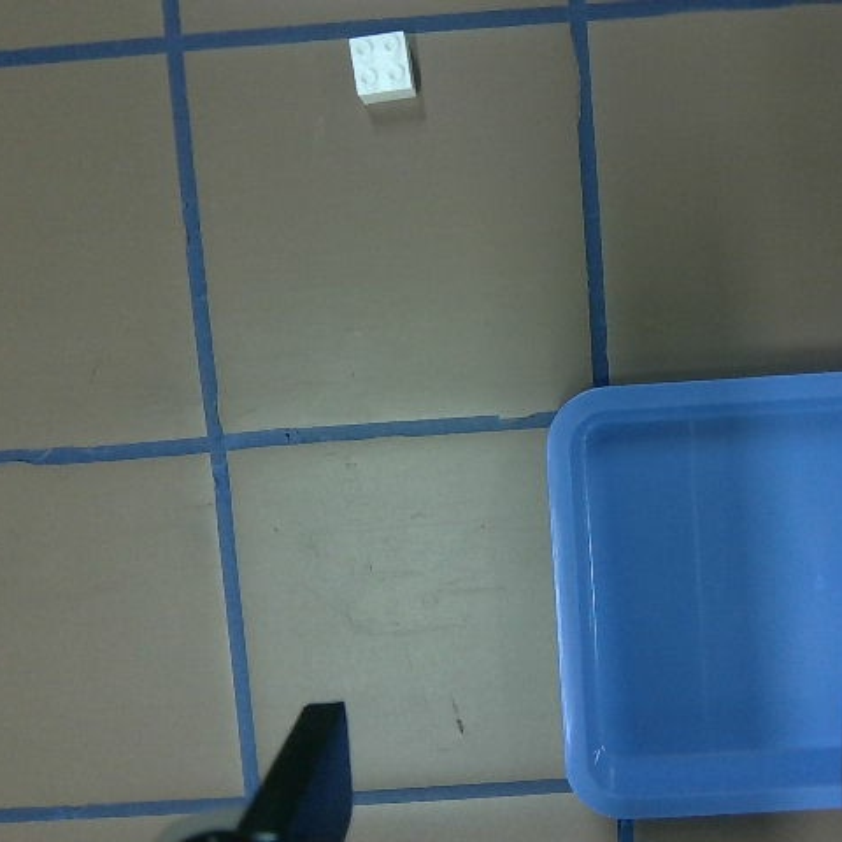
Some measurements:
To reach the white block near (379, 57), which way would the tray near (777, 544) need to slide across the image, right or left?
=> Left.
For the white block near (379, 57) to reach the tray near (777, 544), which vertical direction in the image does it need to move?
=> Down.
